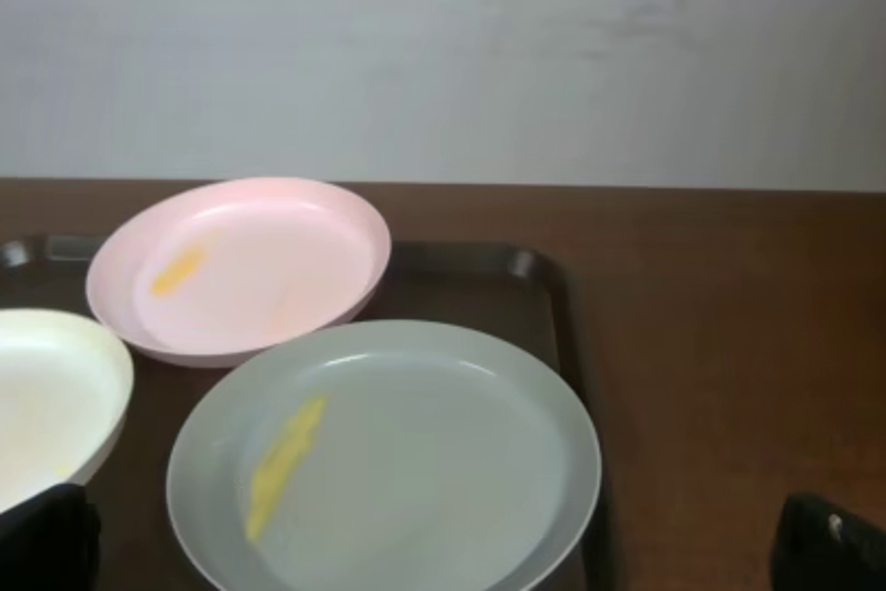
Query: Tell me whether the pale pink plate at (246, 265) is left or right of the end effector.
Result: left
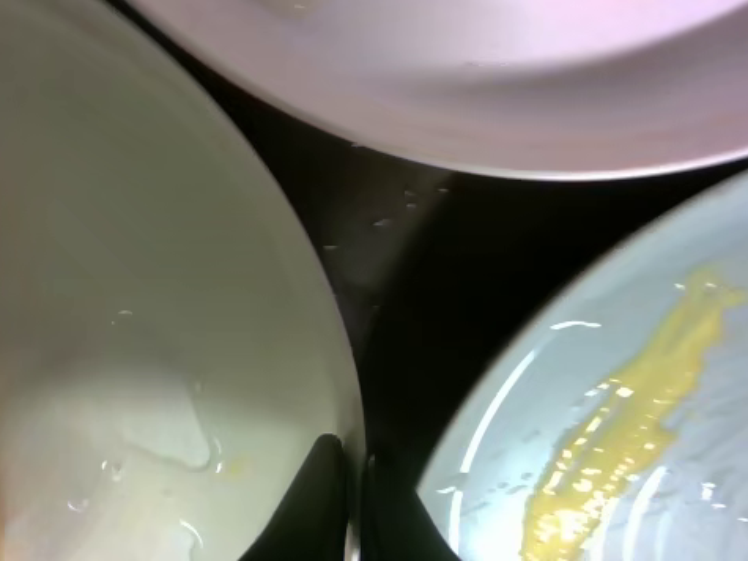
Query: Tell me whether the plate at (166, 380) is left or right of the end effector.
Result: left
